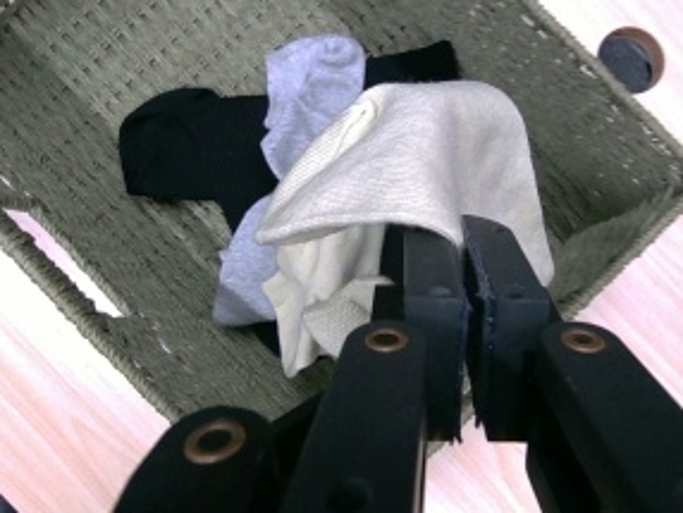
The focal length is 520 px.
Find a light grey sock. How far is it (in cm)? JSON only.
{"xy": [318, 65], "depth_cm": 33.3}
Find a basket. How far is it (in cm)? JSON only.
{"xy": [154, 17], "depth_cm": 35.8}
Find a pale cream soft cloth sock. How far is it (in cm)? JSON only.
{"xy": [416, 161], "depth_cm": 12.5}
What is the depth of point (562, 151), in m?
0.335
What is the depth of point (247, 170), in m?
0.337
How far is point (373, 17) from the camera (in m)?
0.361
